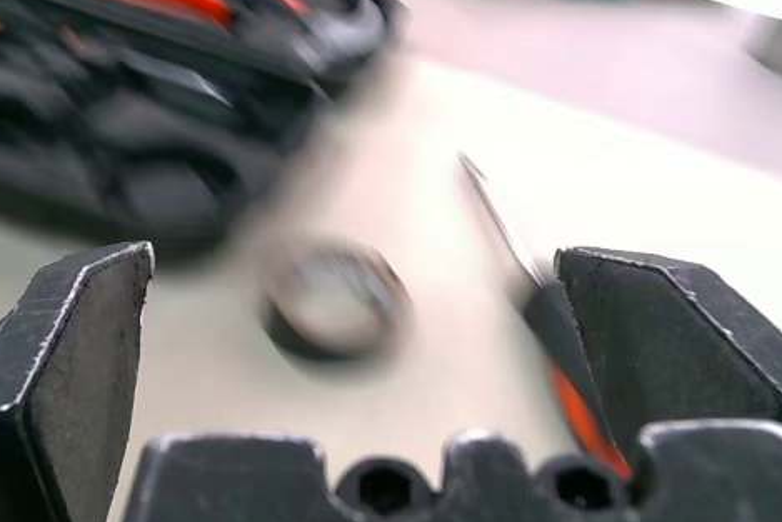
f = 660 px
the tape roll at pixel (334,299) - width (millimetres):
49
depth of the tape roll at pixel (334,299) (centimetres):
22.8
